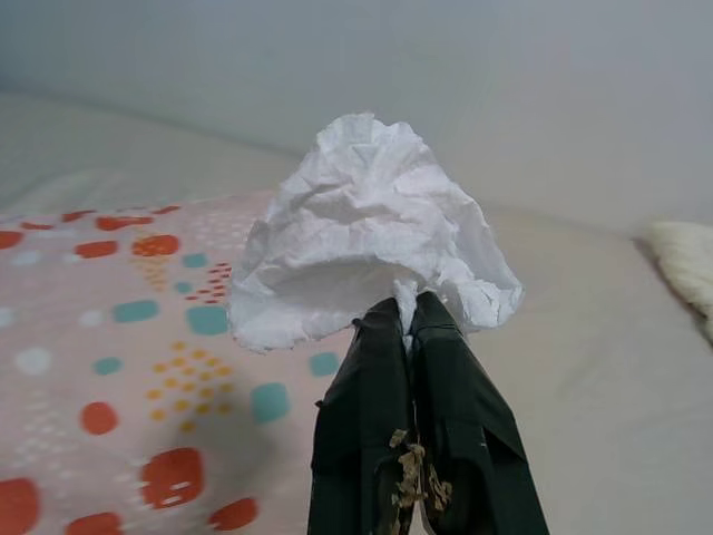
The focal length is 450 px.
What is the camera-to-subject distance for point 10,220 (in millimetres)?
379

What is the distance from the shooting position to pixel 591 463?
0.47 metres

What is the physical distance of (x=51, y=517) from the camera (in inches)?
9.40

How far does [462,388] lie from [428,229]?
58 mm

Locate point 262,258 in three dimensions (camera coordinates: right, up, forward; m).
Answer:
(-0.028, 0.001, 0.131)

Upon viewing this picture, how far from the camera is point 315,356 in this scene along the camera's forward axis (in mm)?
324

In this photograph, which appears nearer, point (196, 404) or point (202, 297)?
point (196, 404)

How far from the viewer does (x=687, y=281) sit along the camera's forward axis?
2.503ft

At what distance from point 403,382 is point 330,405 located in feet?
0.04

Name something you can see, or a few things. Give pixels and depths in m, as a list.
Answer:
- crumpled tissue [374,240]: 0.115 m

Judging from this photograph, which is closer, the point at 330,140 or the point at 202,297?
the point at 330,140

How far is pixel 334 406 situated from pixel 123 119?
976mm

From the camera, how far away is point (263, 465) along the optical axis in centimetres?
28.0

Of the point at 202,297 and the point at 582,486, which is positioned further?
the point at 582,486

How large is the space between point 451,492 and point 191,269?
1.037 ft

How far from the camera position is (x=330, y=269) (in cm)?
11.9

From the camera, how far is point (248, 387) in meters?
0.29

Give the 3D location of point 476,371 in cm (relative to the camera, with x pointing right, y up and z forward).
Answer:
(1.9, -1.8, 7.4)
